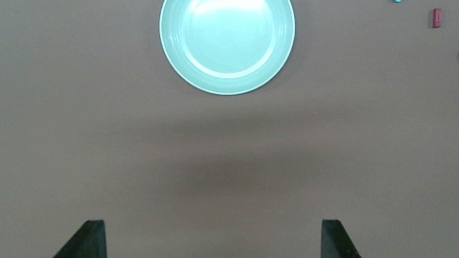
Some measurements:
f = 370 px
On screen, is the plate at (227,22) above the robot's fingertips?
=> Yes.
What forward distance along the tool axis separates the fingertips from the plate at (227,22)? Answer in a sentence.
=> Looking down the gripper's axis, the fingertips are behind the plate at (227,22) by 39.8 centimeters.
